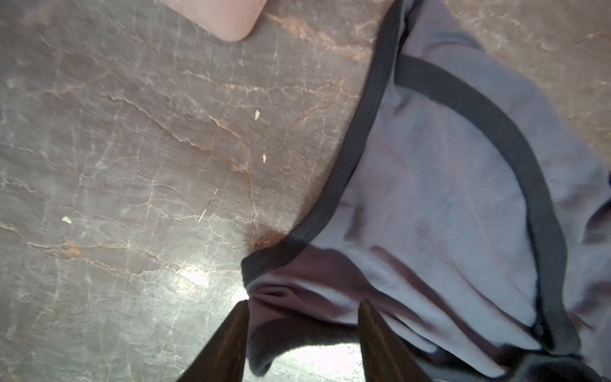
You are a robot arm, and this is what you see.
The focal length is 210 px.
Determine whether the grey cloth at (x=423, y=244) is positioned to the right of the gripper in the frame. Answer yes or no.
=> yes
How far in front of the tool tip does the grey cloth sit along the gripper's pointing direction, ignoring sideways offset in mm? Roughly is fine.
=> 65 mm
